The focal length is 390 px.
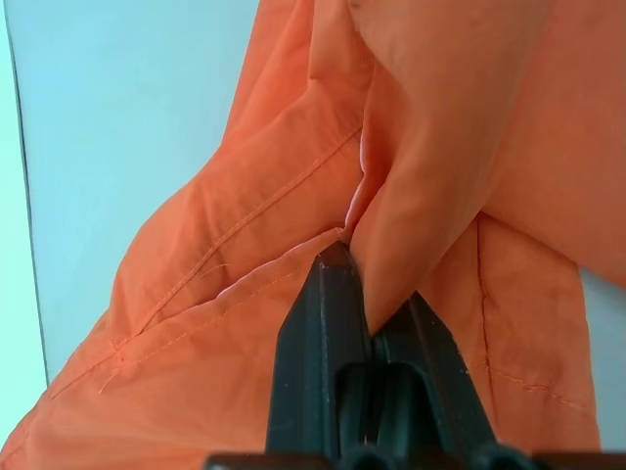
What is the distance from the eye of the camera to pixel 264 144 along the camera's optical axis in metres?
0.11

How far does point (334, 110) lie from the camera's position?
103 millimetres

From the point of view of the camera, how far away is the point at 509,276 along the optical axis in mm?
103

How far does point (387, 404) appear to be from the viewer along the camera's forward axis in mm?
64

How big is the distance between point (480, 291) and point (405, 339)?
0.05 meters

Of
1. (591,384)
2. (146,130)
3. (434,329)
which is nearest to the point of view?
(434,329)

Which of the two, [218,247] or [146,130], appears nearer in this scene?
[218,247]

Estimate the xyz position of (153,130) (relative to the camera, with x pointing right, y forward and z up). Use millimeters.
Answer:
(-78, 190, 51)

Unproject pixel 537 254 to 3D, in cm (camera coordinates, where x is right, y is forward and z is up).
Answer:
(6.1, 10.3, -0.5)

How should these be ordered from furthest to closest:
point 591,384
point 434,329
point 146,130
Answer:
point 146,130 > point 591,384 > point 434,329

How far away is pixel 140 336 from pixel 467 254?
0.310ft

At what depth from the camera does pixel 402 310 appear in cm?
6.8

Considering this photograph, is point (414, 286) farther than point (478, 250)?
No

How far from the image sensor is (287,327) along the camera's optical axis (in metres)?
0.07

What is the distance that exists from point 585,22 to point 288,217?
0.11 m

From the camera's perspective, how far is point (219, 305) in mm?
106

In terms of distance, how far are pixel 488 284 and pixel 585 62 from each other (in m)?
0.07

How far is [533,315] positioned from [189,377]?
94 mm

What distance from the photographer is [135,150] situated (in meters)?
0.19

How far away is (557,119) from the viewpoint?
0.11 meters

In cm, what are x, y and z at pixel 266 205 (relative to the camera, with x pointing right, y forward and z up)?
(-1.2, 10.2, 0.8)

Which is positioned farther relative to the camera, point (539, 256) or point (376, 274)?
point (539, 256)

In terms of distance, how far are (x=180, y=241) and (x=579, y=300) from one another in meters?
0.11
